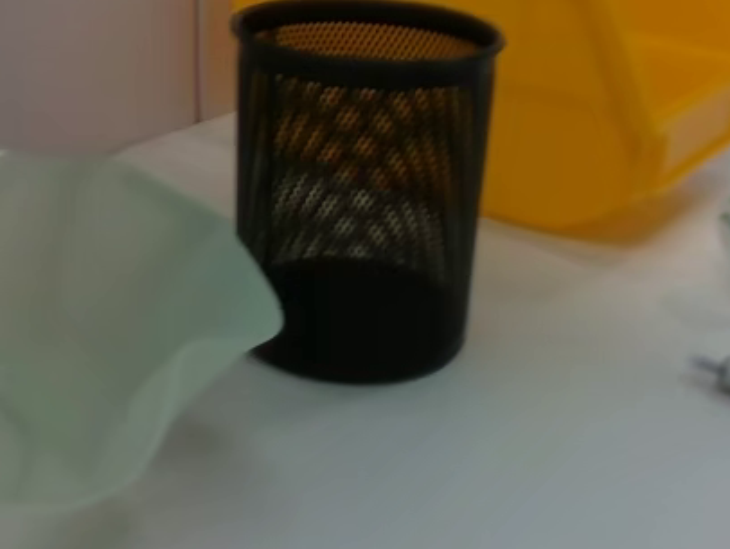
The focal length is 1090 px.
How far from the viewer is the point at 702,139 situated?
18.33 inches

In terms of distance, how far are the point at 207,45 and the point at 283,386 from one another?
10.61 inches

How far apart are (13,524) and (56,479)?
0.066 feet

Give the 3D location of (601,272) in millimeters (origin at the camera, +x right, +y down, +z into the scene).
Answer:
(91, -1, 427)

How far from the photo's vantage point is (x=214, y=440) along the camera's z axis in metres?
0.31

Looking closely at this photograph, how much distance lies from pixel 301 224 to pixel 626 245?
179 millimetres

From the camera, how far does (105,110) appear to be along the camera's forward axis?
50.4cm

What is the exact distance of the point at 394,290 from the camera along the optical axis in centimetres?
33.0

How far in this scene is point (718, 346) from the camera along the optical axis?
1.240 ft

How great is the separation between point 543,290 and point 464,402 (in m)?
0.09

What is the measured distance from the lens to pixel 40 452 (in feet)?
0.98

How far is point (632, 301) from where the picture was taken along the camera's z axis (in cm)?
40.6

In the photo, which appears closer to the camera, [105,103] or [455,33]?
[455,33]

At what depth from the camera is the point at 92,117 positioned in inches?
19.63

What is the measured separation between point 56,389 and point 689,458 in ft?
0.60

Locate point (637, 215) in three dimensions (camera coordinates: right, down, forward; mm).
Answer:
(119, -26, 484)

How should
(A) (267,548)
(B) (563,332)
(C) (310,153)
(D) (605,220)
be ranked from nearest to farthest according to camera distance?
(A) (267,548) < (C) (310,153) < (B) (563,332) < (D) (605,220)

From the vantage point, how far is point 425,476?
0.30 m

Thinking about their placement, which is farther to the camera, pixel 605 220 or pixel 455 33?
pixel 605 220

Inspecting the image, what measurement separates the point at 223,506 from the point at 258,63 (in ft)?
0.40

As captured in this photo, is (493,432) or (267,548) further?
(493,432)

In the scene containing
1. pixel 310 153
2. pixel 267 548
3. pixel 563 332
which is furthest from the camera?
pixel 563 332

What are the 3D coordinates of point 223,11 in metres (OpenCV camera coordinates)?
(-0.072, -0.133, 0.556)
